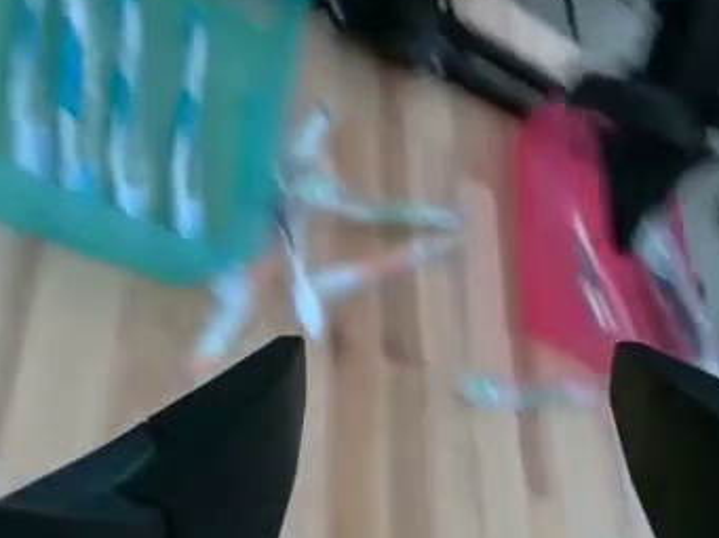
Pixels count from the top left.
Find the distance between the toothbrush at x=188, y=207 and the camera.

Close to 16.0 inches.

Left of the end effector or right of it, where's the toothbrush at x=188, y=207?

Should be left.

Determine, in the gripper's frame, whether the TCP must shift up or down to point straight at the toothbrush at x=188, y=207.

You'd move down.

